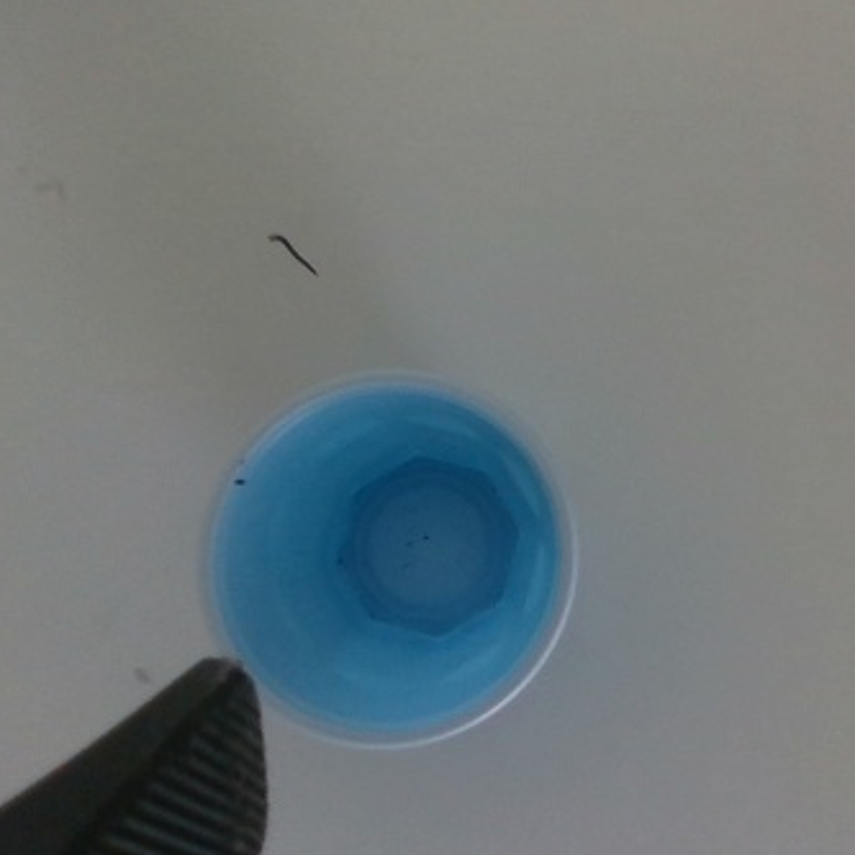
> the depth at the cup at x=394, y=561?
around 30.9 cm
> Relative to the gripper, how far over to the left or right is the cup at x=394, y=561?
5.0 cm left
